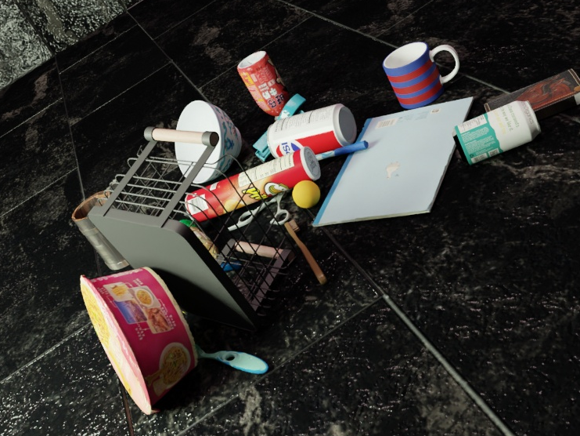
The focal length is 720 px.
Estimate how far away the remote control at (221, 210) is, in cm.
117.2
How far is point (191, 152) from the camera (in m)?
1.24
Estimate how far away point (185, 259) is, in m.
0.82
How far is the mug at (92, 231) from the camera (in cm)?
119.8
